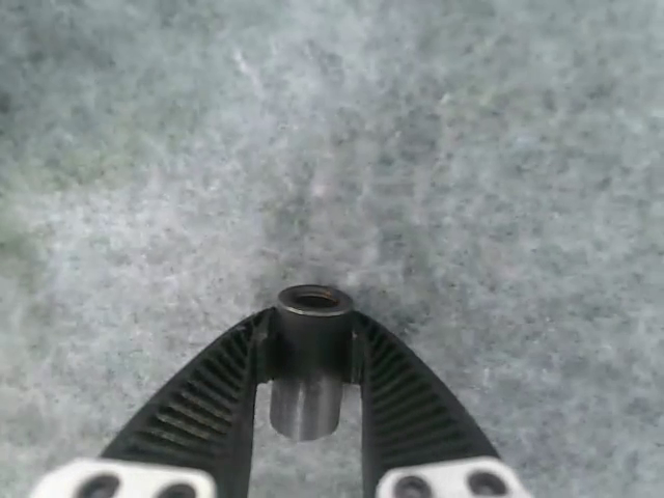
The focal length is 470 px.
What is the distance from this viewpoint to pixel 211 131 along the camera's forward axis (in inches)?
4.61

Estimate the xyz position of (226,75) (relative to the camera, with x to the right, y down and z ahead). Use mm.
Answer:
(-28, -43, 114)

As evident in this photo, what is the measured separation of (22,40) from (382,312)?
4.44 inches

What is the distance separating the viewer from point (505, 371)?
126 millimetres

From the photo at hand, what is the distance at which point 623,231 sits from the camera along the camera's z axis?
11.8 cm

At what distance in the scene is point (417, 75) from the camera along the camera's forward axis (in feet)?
0.369

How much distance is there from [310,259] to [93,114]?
0.213 feet

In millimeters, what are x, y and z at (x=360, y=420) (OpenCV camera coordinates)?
(5, 47, 129)

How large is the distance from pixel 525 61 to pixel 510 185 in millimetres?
29

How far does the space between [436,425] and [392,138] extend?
0.067 m

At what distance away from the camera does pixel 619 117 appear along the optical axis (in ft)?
0.371

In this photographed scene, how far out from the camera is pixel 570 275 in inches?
4.74

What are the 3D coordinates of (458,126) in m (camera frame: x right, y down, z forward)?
(0.028, -0.030, 0.114)

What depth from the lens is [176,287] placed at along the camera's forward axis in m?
0.125

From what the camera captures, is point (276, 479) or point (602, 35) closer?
point (602, 35)

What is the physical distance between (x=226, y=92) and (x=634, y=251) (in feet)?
0.360

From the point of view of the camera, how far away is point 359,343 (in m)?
0.111

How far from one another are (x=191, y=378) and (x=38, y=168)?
71mm

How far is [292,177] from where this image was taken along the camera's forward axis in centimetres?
11.8
